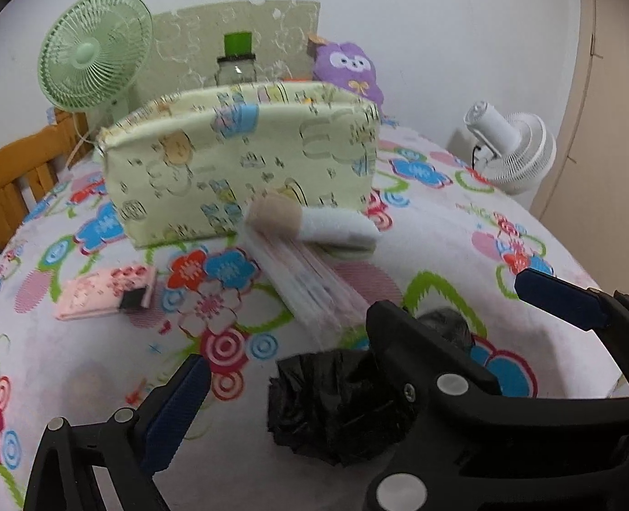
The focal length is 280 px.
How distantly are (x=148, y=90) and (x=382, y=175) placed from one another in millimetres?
563

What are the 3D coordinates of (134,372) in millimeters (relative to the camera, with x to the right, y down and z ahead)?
(-101, 62, 121)

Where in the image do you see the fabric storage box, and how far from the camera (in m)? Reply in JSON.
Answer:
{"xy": [239, 159], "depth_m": 0.170}

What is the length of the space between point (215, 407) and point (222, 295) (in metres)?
0.07

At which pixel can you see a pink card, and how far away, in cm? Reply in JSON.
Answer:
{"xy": [102, 289], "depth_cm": 15.2}

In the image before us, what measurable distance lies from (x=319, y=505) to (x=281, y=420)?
4.4 cm

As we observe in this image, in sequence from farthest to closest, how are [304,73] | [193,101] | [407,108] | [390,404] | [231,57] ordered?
[407,108]
[304,73]
[231,57]
[193,101]
[390,404]

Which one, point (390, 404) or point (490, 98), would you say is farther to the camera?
point (490, 98)

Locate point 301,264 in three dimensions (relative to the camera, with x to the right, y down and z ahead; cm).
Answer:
(-0.8, 0.5, 16.1)

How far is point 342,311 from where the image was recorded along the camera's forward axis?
0.471ft

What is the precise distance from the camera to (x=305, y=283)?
0.15m

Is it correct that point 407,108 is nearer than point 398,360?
No

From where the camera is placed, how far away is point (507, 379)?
123 millimetres

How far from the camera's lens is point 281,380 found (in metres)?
0.11

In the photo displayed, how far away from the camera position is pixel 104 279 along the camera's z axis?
0.16m

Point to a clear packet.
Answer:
[307, 278]

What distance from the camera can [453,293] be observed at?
0.17 meters

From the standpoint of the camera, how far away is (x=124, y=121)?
16.6 cm

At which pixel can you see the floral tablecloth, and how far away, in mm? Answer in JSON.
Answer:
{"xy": [93, 355], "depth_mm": 124}

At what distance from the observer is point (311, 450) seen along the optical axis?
92 millimetres

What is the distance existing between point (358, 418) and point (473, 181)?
355 millimetres
